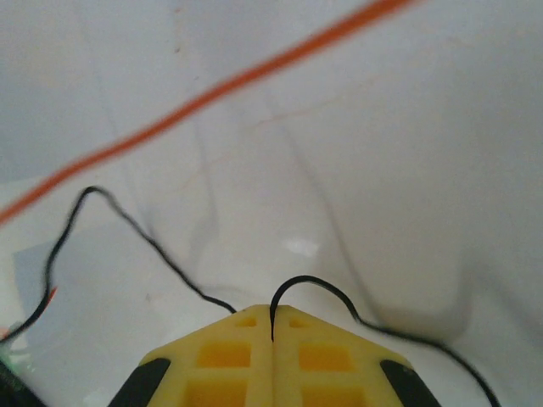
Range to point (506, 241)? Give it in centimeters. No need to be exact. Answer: Around 7cm.
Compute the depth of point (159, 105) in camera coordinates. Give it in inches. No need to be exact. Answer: Around 5in.
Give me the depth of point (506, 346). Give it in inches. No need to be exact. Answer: Around 3in.
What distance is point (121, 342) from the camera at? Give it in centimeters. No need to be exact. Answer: Around 18cm.
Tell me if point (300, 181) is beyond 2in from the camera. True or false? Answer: True.
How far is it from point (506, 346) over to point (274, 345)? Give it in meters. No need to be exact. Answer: Around 0.06m.
